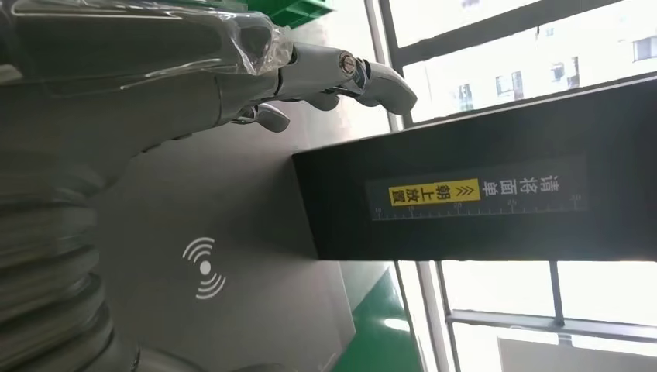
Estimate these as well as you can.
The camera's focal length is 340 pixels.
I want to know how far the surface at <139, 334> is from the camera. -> 8.9 in.
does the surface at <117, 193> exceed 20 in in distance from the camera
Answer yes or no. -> No.
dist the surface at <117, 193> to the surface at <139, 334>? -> 3.8 in.
